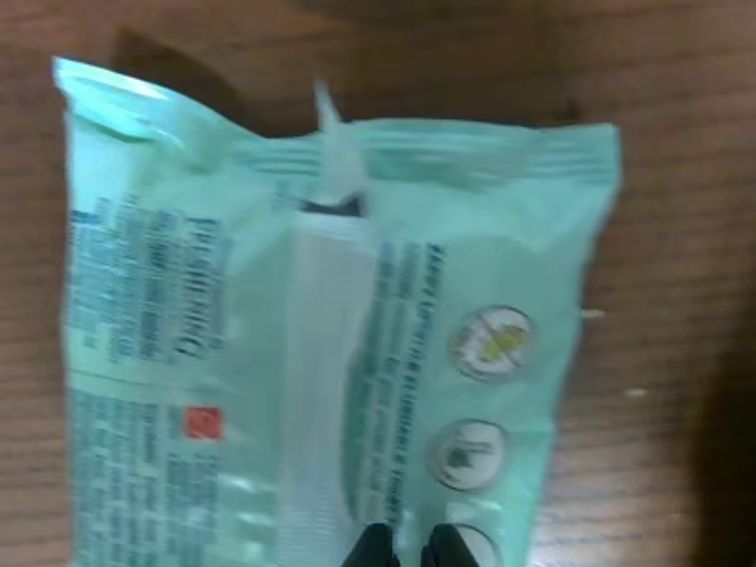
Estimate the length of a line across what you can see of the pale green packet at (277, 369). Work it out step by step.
True size ≈ 7.4 cm
Endpoints: (67, 369), (565, 369)
Size in pixels = 565 - 67 = 498 px
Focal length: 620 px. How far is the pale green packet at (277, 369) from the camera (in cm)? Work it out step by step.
Depth = focal length · true size / size in pixels = 620 · 7.4 / 498 = 9.2 cm
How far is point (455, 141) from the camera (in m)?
0.090
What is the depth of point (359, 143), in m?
0.090
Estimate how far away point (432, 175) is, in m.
0.089
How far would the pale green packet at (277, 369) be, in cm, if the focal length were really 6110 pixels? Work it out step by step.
Depth = focal length · true size / size in pixels = 6110 · 7.4 / 498 = 90.8 cm
